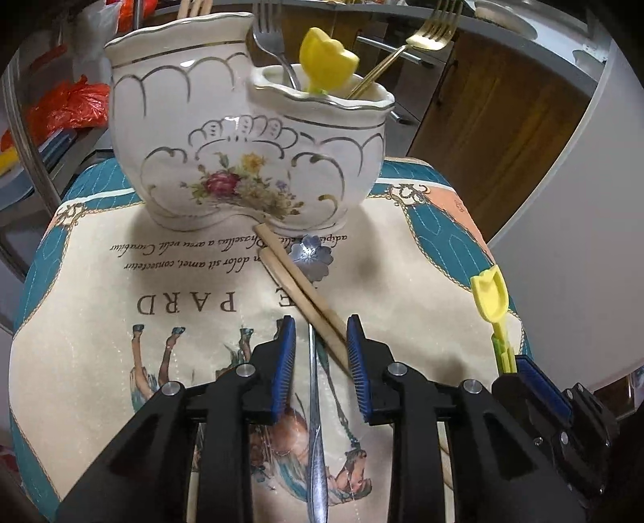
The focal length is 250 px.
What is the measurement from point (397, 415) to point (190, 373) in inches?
3.86

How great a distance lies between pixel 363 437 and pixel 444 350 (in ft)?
0.25

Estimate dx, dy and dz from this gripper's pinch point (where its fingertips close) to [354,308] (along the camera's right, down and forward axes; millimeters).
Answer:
(21, -9, 14)

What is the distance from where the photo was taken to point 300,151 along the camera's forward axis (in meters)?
0.10

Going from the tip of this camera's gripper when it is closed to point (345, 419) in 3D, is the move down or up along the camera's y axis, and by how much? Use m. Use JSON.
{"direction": "down", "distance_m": 0.043}

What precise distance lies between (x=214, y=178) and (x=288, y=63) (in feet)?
0.29

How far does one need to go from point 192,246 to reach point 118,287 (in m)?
0.06

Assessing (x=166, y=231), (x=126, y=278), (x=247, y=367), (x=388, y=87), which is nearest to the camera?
(x=247, y=367)

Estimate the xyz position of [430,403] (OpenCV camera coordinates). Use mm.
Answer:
(34, 42, 61)

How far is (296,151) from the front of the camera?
0.343ft

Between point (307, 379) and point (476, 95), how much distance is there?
2.064ft

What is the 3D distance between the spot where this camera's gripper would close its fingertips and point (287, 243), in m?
0.06

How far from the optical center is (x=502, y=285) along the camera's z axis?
94 millimetres

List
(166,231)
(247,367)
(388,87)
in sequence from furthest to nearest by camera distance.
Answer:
(388,87) → (166,231) → (247,367)

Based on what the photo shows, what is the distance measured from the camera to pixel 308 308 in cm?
13.6

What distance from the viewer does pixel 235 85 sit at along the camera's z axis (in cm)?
8.9

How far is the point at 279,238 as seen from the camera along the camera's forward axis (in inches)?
6.45

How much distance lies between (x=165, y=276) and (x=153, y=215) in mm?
52

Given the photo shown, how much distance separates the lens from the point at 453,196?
0.774ft

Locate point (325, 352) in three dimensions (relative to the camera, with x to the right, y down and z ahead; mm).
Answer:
(3, 47, 126)

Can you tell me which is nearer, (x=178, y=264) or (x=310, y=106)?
(x=310, y=106)

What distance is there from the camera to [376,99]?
117 mm

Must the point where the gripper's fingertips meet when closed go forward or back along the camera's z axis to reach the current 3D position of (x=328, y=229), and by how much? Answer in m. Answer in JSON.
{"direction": "forward", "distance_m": 0.033}

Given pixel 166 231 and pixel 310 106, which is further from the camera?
pixel 166 231

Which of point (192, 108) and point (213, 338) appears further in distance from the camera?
point (213, 338)

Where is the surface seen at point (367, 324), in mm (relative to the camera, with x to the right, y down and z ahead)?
(28, 35, 140)

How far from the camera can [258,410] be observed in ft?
0.20
